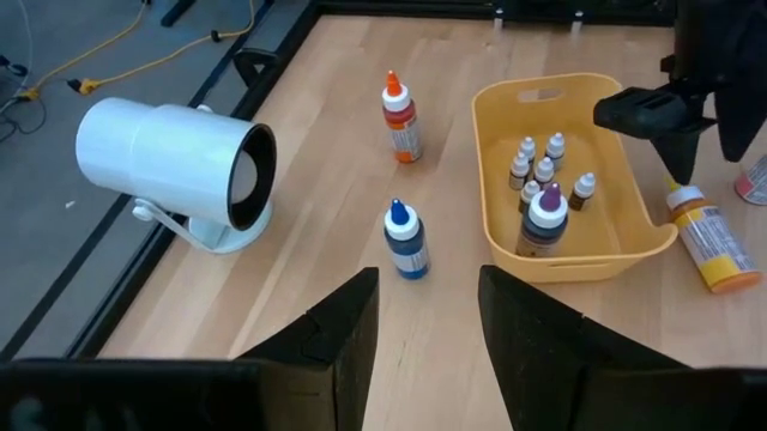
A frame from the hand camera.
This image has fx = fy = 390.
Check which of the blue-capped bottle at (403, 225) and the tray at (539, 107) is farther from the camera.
tray
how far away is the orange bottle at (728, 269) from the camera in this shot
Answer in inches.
12.4
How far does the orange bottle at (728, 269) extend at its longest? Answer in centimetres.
9.8
